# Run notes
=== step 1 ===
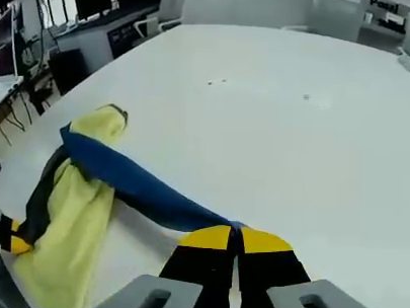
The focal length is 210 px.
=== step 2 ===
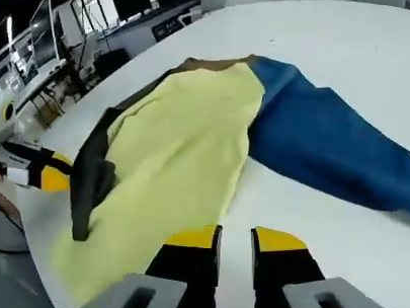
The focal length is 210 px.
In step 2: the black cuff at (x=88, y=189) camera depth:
0.20 m
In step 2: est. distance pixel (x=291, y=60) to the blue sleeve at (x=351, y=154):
0.23 m
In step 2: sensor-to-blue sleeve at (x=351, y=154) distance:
0.16 m
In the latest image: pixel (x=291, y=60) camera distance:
0.32 m
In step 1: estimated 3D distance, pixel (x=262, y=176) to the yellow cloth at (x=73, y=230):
0.28 m
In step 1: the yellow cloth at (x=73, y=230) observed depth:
0.25 m
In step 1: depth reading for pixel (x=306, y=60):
0.56 m
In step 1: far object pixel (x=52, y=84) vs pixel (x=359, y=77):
Pixel (x=52, y=84)
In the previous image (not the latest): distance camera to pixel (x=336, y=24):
1.26 m
